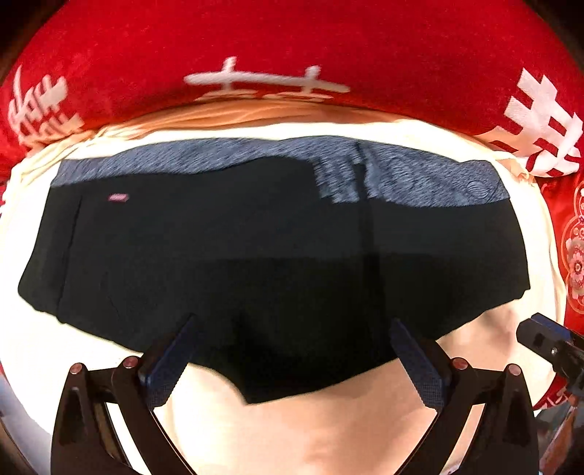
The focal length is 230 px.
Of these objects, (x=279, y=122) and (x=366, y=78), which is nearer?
(x=366, y=78)

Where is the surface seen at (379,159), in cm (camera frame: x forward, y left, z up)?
(21.4, -9.1, 9.4)

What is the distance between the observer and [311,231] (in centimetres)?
19.4

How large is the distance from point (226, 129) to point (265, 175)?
85 mm

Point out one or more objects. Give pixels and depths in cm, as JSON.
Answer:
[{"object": "pants", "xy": [274, 255], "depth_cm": 18.7}, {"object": "cream sheet", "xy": [328, 430], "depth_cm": 16.0}]

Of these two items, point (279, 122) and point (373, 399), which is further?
point (279, 122)

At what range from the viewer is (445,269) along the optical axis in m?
0.192

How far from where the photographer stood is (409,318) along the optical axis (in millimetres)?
179

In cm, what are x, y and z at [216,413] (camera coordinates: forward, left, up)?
(17.3, 7.8, -16.5)

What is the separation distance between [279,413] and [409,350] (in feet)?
0.493

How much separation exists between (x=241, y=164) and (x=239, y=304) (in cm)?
13.1

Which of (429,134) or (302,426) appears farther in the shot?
(429,134)

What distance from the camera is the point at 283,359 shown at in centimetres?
16.7

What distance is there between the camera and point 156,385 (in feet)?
0.203

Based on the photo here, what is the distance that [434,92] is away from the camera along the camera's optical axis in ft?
0.518

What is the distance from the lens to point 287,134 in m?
0.223

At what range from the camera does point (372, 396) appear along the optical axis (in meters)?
0.167

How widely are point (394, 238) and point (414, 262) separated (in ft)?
0.101
